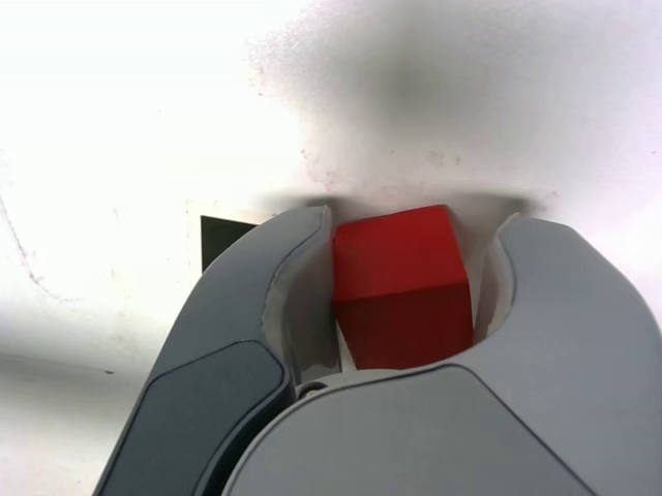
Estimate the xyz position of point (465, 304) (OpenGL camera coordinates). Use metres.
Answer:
(0.040, -0.016, -0.118)

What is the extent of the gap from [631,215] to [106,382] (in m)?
0.26

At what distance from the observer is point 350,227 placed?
0.15m

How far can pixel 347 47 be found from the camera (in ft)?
0.39

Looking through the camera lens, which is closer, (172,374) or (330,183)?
(172,374)

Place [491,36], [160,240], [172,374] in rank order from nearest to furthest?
[172,374], [491,36], [160,240]

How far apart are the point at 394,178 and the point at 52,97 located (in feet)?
0.38

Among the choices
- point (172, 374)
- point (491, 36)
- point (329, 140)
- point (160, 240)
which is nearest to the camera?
point (172, 374)

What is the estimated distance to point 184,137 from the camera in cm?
13.7

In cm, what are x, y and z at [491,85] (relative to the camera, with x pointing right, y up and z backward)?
(4.9, 4.9, -12.0)

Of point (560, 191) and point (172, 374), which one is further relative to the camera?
point (560, 191)

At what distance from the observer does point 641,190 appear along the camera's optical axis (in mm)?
136

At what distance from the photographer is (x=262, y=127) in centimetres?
13.3

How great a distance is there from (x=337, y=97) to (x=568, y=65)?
6.8 cm

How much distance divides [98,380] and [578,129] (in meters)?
0.25

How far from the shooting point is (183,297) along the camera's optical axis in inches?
7.07

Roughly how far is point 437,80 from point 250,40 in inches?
2.22

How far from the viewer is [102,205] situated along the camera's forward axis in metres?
0.15

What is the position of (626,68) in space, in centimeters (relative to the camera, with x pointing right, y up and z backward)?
(8.6, 5.2, -11.5)

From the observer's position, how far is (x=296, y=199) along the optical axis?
0.484 ft

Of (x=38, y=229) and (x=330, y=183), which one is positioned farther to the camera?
(x=38, y=229)

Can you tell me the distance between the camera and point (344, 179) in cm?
14.2

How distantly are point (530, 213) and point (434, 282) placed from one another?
5.5cm
